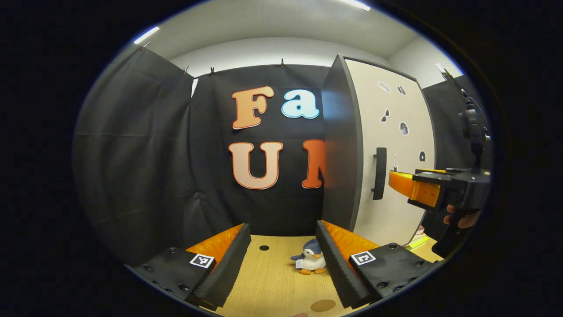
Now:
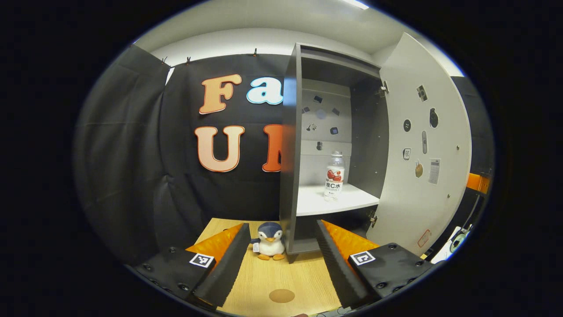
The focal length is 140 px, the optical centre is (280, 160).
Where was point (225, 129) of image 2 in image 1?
[262, 145]
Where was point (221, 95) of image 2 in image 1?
[255, 109]
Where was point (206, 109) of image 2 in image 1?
[240, 124]
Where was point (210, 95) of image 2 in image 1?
[242, 109]
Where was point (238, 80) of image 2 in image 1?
[270, 92]
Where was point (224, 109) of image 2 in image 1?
[260, 124]
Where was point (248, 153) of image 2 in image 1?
[287, 170]
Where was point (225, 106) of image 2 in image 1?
[260, 120]
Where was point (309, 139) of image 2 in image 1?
hidden
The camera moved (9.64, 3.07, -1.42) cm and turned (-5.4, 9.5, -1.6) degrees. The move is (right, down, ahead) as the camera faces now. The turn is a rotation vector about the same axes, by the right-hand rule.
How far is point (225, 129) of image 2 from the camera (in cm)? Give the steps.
Match in image 1: (262, 145)
Lens distortion: too large to triangulate
Depth by eye ≈ 75.9 cm
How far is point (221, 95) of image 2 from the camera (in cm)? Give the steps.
Match in image 1: (255, 109)
Lens distortion: too large to triangulate
Depth by eye ≈ 74.8 cm
